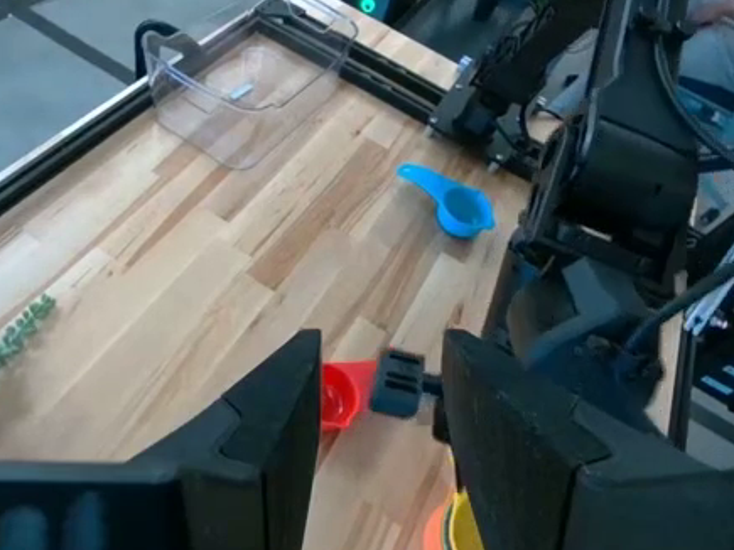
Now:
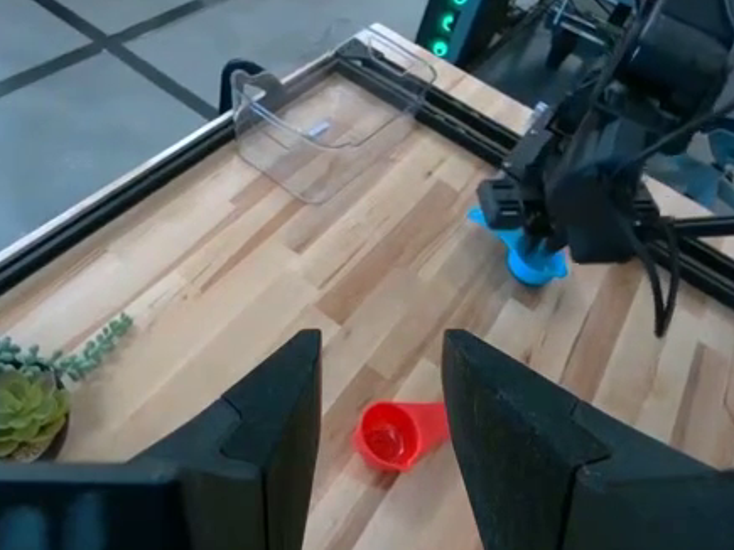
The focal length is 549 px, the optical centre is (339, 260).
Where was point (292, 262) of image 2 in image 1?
[221, 230]
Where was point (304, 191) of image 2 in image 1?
[229, 157]
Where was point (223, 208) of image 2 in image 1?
[145, 179]
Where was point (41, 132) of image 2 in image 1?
out of view
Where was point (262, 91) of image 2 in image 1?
[179, 54]
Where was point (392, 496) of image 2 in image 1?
[334, 454]
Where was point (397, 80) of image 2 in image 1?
[319, 37]
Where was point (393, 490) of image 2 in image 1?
[335, 447]
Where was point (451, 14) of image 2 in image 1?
out of view
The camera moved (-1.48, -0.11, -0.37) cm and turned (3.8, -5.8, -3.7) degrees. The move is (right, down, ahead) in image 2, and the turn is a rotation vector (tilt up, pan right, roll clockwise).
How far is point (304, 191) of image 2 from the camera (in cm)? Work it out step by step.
In image 1: (229, 157)
Lens distortion: small
With the camera's turn undone = (229, 157) rotated by (-3.8, 5.8, 3.7) degrees = (292, 191)
Shift in x = 292 - 304 = -12 px
Pixels from centre = 292 - 339 = -47 px
Depth = (focal length * move right - pixels from centre * move ahead) / shift = (549 * (-1.48) - (-47) * (-0.37)) / (-12) = (-812.52 - 17.39) / (-12) = -829.91 / (-12) = 69.2 cm
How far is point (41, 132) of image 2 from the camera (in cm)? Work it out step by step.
In image 1: out of view, so can't triangulate
Estimated depth: about 179.5 cm
